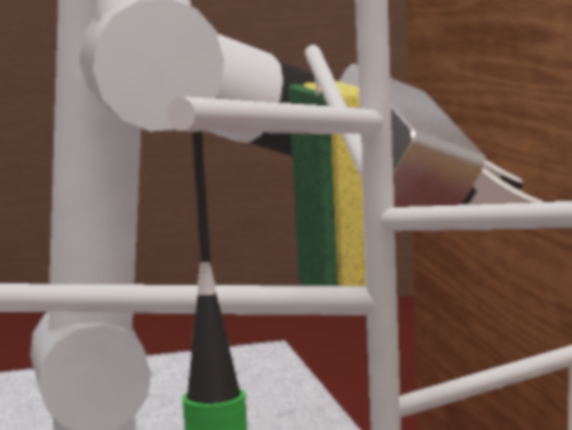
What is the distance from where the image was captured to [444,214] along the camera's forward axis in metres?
0.453

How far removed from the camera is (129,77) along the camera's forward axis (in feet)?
2.156

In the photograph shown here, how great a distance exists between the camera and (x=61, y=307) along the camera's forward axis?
49.8 cm

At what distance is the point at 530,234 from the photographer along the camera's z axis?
175.2 centimetres

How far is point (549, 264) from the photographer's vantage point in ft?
5.571

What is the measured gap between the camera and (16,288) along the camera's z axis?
0.501 metres

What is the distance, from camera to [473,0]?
189.3 centimetres

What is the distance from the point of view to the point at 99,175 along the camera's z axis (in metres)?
0.756
